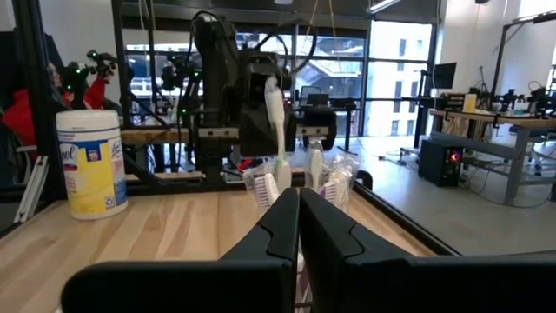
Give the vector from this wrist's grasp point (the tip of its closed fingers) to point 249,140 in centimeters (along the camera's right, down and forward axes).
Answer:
(-4.3, -3.5, 23.7)

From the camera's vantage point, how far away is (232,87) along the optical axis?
0.469 metres

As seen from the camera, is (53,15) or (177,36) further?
(177,36)

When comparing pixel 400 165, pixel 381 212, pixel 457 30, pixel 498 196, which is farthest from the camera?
pixel 457 30

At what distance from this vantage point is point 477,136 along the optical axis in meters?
3.319

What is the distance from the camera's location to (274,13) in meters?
4.414

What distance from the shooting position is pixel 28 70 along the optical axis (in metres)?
0.581

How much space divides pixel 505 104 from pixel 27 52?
429.1 cm

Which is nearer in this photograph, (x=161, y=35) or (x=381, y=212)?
(x=381, y=212)

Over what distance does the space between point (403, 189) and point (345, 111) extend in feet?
6.836

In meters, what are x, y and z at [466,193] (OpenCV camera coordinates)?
(1.962, 0.410, 2.893)

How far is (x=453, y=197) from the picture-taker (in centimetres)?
275.5

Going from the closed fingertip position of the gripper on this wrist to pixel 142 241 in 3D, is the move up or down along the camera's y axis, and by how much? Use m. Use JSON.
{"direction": "down", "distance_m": 0.133}

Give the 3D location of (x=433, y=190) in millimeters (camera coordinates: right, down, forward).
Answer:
(1636, 386, 2927)

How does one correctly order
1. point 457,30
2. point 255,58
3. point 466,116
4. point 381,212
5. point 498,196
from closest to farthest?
point 255,58 → point 381,212 → point 498,196 → point 466,116 → point 457,30

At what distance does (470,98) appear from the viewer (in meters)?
3.154

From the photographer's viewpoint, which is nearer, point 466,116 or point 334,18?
point 466,116

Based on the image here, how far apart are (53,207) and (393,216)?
2.377ft

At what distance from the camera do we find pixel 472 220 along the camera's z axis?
2306 millimetres

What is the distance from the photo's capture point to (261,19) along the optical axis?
14.462 ft

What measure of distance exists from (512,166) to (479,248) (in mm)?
1256

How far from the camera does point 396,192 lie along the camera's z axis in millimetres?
2871

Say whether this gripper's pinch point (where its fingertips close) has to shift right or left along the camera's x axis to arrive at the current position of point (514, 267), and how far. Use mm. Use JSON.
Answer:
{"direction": "right", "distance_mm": 19}

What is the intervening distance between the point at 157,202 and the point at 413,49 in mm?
5379

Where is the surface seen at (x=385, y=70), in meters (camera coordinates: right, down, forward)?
(1.911, -1.457, 4.964)

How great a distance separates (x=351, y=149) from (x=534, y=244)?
2714 millimetres

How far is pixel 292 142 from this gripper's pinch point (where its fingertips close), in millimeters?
251
